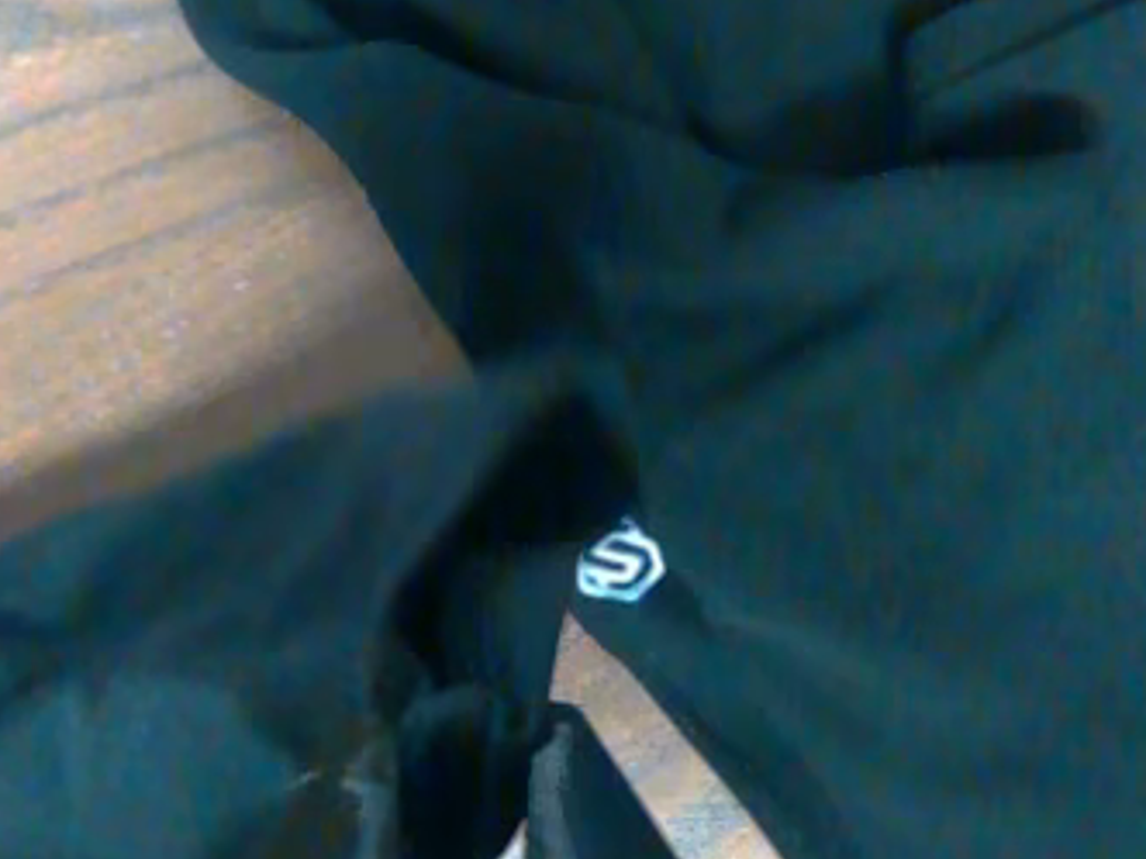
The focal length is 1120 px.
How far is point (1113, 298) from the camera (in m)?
0.189
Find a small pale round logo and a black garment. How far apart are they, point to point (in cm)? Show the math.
Small pale round logo: at (623, 564), depth ≈ 20.8 cm
Black garment: at (1061, 388), depth ≈ 19.1 cm
Difference across the image ≈ 8.0 cm
Depth difference = 20.8 - 19.1 = 1.7 cm
Distance = √(difference across the image² + depth difference²) = √(8.0² + 1.7²) = 8.2 cm
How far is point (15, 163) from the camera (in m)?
0.247
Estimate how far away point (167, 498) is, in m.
0.232
